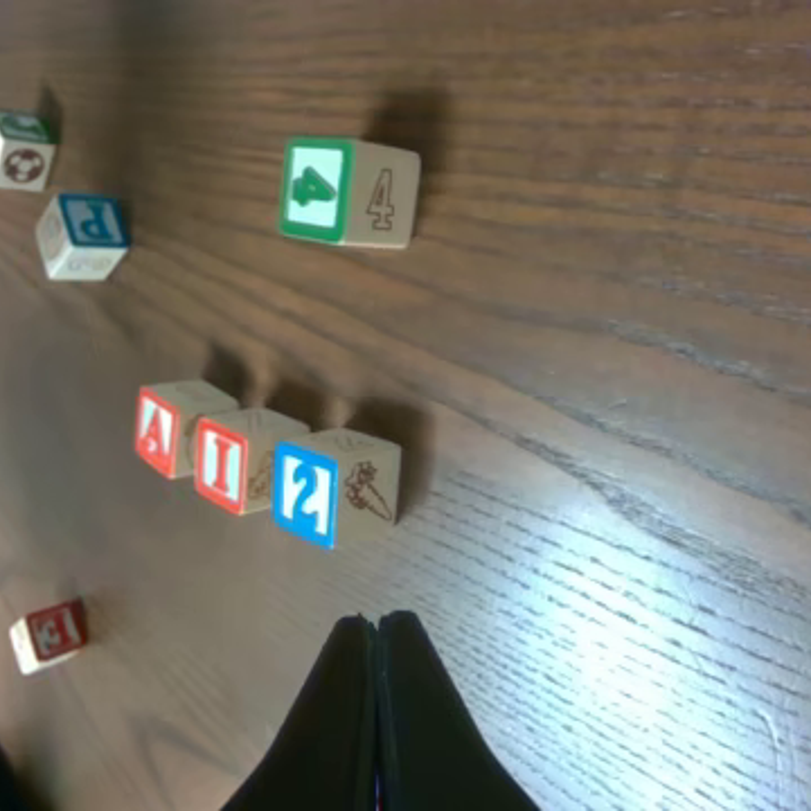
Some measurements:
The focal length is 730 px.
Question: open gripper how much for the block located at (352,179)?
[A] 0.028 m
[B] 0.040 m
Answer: [B] 0.040 m

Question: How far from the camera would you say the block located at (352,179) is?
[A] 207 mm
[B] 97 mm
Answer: [A] 207 mm

